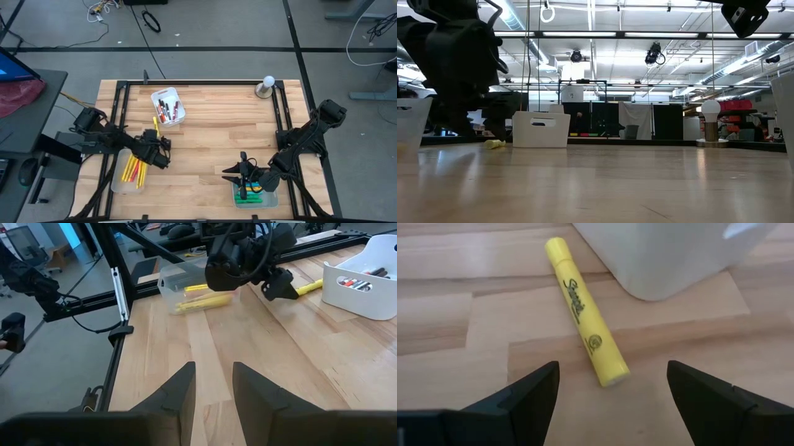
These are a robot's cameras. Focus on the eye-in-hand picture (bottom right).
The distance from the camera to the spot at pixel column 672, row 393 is 10.0 cm.
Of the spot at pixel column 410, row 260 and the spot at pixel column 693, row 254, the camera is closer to the spot at pixel column 693, row 254.
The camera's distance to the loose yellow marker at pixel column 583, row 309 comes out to 12.9 cm.
